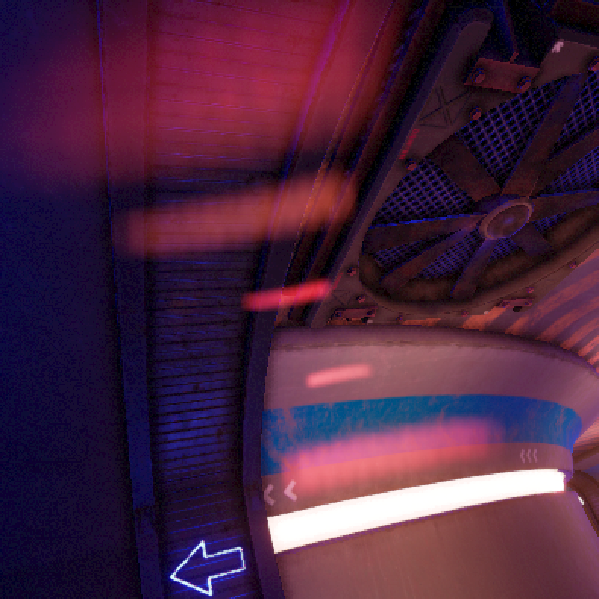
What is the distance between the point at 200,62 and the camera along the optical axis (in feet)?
17.1

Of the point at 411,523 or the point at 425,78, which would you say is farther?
the point at 411,523

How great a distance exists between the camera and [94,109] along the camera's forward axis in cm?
594

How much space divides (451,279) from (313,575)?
697cm

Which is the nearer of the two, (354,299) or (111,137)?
(111,137)

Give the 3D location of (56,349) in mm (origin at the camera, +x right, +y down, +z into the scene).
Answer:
(-4003, 871, 8160)

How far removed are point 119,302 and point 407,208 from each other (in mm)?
4634

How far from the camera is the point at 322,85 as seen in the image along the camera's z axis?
5.42 m

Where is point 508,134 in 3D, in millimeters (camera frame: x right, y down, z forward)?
(2997, -2316, 7035)

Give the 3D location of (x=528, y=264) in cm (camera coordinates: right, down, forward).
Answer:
(472, -67, 988)

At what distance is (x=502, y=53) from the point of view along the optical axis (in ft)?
17.4

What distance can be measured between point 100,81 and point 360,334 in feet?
22.0

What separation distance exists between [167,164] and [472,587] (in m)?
11.8

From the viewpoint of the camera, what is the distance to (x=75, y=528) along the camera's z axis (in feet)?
28.6

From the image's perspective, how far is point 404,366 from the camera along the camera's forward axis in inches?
442

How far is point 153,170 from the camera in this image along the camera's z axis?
6.15m

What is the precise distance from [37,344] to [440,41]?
284 inches

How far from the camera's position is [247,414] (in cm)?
936

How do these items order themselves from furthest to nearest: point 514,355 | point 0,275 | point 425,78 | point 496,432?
point 496,432, point 514,355, point 0,275, point 425,78

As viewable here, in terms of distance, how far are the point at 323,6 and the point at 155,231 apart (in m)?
3.48

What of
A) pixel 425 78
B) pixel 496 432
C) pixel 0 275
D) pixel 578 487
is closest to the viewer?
pixel 425 78

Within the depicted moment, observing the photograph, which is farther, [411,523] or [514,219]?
[411,523]

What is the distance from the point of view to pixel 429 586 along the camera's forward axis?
1083cm
